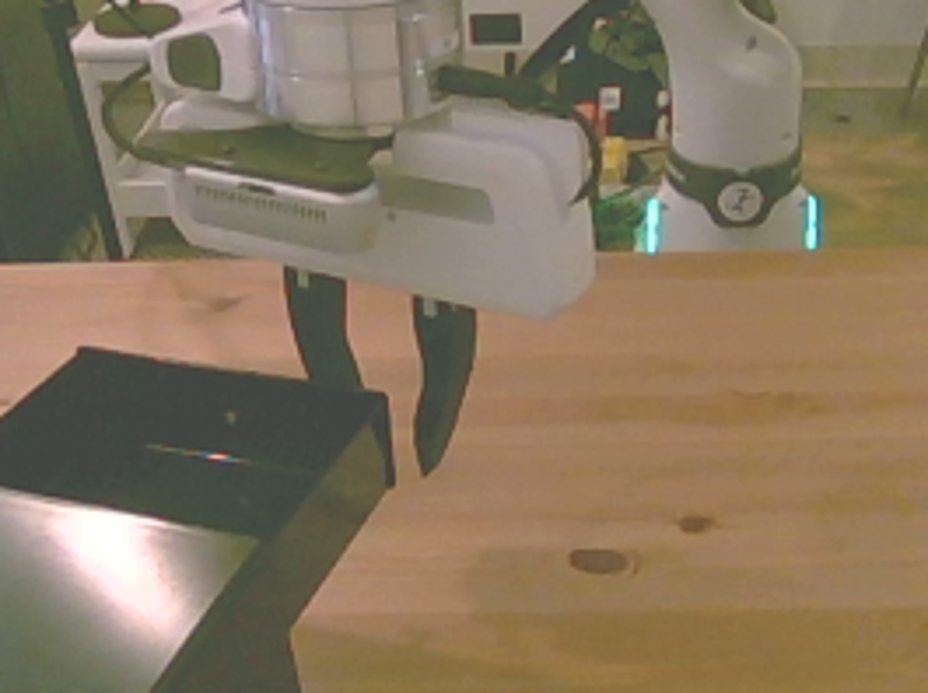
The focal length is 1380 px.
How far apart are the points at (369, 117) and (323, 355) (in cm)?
13.8
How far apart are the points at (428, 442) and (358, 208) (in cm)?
11.3
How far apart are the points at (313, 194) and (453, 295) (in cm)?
7.4
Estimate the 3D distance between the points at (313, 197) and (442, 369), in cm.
9.0
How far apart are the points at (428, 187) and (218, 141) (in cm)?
10.5
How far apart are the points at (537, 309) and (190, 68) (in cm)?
17.1
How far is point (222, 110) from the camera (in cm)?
56.2
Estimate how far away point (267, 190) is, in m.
0.582
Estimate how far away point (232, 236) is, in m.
0.603
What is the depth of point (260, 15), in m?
0.513
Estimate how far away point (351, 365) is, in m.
0.636
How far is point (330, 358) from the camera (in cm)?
61.9
